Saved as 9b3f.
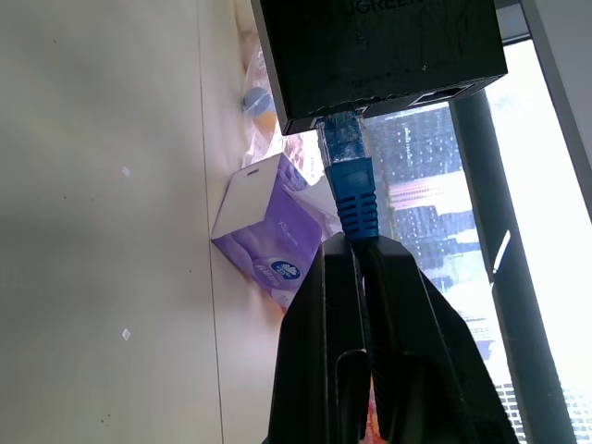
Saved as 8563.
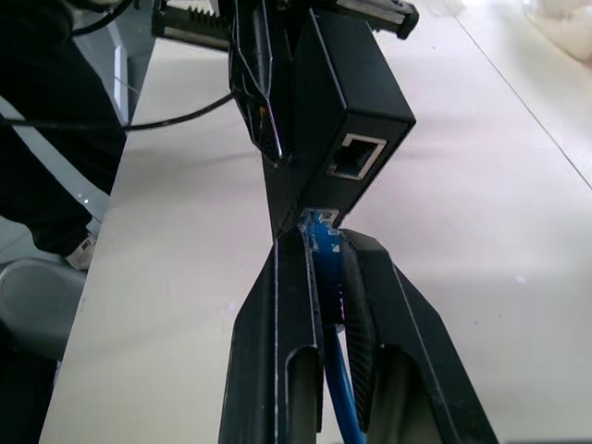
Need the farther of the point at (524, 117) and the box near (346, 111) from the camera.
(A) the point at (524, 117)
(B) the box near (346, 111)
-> A
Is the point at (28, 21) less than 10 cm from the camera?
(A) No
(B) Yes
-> A
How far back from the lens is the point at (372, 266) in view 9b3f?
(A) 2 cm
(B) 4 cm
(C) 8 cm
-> C
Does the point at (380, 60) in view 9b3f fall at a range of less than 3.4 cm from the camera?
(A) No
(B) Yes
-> A
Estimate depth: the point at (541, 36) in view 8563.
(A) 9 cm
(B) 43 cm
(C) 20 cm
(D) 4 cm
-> B
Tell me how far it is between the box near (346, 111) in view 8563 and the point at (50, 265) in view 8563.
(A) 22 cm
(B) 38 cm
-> B
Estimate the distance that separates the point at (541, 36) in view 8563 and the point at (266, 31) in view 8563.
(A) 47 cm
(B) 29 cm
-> A
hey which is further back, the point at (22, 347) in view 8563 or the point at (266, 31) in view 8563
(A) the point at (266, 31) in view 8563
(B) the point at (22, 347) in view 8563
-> B
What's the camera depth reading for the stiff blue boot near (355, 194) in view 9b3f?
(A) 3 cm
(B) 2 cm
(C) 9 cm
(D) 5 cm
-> C
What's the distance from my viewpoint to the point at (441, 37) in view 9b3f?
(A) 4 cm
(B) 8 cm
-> B
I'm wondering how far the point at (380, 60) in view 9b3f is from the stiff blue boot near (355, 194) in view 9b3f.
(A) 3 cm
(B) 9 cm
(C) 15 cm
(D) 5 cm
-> A
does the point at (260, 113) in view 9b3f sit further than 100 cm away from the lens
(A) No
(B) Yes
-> A
